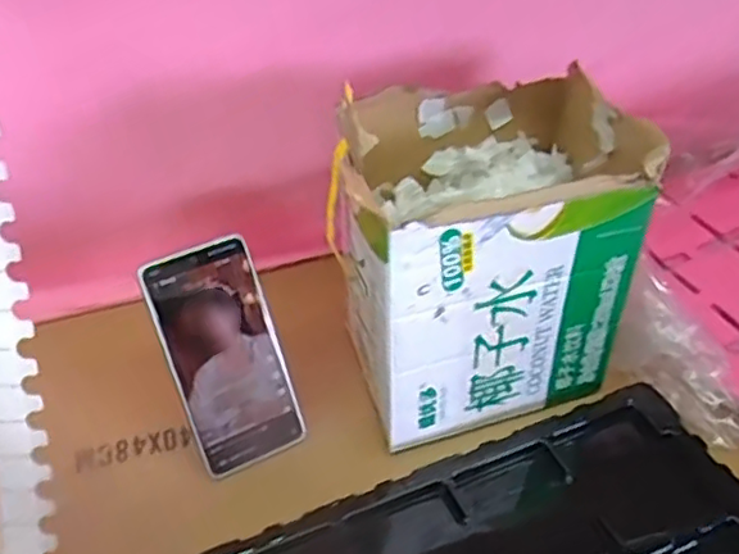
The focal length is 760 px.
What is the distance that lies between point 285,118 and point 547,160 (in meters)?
0.312

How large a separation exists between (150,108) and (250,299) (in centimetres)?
35.4

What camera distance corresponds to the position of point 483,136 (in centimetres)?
57.5

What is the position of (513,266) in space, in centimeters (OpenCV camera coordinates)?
(9.2, -0.7, 48.5)

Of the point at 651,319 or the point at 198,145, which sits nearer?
the point at 651,319

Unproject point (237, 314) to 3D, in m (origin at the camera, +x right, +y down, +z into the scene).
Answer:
(-0.094, 0.027, 0.540)

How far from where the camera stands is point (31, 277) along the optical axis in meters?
0.757

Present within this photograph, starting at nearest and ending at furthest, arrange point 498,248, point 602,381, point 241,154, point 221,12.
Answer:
point 498,248 < point 602,381 < point 241,154 < point 221,12

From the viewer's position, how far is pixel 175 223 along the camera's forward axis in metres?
0.797

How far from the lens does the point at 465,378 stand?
0.539 m

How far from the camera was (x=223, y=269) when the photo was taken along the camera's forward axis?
20.89 inches

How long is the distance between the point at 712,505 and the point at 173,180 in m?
0.582

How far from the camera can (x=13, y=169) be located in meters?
0.772

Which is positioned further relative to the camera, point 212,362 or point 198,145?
point 198,145

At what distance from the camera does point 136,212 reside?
79.7cm

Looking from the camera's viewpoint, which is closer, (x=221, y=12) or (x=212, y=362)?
(x=212, y=362)

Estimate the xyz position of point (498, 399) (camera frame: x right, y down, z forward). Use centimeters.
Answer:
(9.7, 9.2, 56.8)

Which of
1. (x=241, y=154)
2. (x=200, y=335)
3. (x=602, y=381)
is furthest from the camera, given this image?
(x=241, y=154)

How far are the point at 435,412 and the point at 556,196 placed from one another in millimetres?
185

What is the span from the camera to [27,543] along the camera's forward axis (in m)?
0.409

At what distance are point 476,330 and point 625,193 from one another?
0.424ft

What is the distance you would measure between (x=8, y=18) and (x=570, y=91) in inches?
22.74

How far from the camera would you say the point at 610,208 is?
0.474 m
